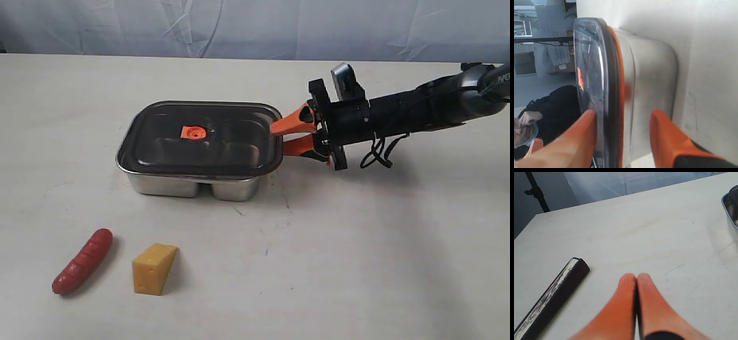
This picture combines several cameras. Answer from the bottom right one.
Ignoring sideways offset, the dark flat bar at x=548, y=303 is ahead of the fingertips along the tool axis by 18 centimeters.
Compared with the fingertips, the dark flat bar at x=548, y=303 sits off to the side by 14 centimeters left.
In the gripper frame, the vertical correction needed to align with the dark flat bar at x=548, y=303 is 16 centimeters down.
